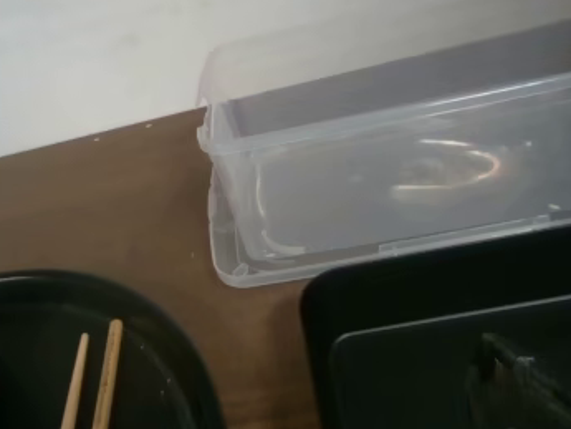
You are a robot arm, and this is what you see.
Prompt: Depth to the round black tray at (38, 305), please. I need it in m.
Response: Depth: 0.382 meters.

Prompt: Where's the round black tray at (38, 305) relative to the claw, left or right?
Response: Left, as far as I can tell.

